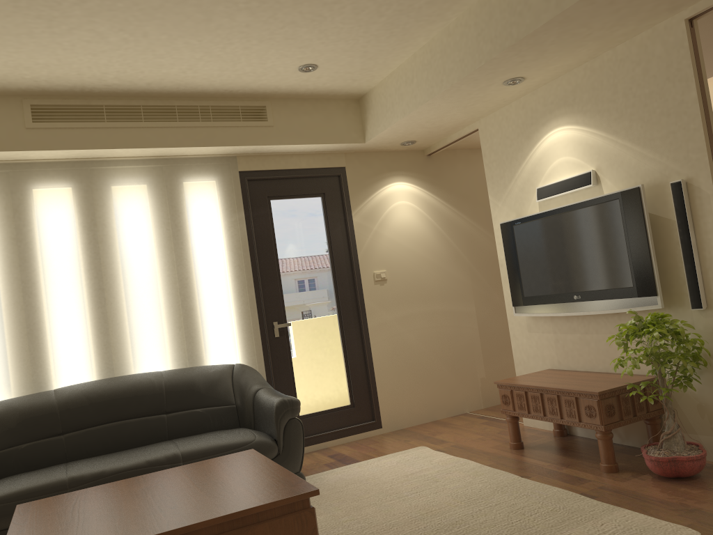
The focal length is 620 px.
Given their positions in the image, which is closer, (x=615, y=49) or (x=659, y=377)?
(x=659, y=377)

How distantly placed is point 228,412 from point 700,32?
410 cm

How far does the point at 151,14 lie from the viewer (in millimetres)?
3506

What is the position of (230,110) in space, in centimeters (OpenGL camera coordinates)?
(-104, 130, -512)

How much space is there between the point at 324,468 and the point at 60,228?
2.70m

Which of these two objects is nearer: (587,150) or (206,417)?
(587,150)

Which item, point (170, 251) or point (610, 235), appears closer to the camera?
point (610, 235)

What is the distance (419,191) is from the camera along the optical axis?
19.8ft

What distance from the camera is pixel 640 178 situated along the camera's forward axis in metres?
3.88

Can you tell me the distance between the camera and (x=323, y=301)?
5.55 metres

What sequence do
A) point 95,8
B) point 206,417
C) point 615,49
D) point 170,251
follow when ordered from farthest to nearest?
1. point 170,251
2. point 206,417
3. point 615,49
4. point 95,8

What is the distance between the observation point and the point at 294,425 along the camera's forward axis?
4193mm

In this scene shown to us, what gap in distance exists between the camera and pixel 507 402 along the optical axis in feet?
14.7

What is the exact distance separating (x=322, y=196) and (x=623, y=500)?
3.49 metres

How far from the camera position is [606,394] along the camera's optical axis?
3.71m

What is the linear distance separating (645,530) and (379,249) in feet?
11.3

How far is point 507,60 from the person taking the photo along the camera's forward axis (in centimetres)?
390

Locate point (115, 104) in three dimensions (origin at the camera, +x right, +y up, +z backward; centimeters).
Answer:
(-181, 122, -463)

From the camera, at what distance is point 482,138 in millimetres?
5250

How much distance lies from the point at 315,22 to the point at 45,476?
320cm

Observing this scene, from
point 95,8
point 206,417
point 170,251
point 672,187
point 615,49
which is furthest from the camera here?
point 170,251

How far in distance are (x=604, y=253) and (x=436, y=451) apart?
193 cm

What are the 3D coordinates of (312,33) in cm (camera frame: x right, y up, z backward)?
(-29, 153, -405)
